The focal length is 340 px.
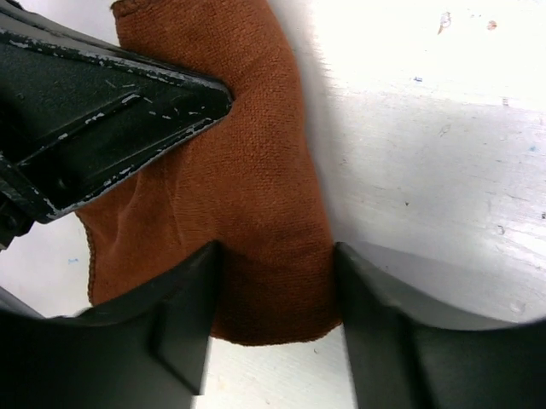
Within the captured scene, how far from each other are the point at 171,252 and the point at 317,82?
0.11 m

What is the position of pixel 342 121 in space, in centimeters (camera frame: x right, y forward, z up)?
(2.7, 14.4, 3.8)

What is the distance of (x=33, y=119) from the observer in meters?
0.12

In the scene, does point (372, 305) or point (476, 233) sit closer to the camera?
point (372, 305)

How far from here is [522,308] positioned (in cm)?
12.7

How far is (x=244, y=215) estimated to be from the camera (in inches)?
5.32

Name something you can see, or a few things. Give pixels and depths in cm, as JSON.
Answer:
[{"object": "rust-brown towel", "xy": [256, 170], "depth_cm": 13.3}]

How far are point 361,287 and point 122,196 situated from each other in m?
0.15

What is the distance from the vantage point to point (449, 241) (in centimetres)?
13.4

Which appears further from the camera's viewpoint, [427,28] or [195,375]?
[427,28]

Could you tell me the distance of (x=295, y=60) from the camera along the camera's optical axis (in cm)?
13.6

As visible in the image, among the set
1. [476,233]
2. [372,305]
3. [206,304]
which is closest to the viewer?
[372,305]

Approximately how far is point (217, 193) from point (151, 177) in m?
0.05

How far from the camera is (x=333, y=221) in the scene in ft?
0.51

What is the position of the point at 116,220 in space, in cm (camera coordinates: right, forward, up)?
(-9.8, 19.9, -0.6)

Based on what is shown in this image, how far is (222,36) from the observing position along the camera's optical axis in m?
0.13

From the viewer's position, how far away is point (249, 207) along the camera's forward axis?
0.438 feet

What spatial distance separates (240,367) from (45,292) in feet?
0.72
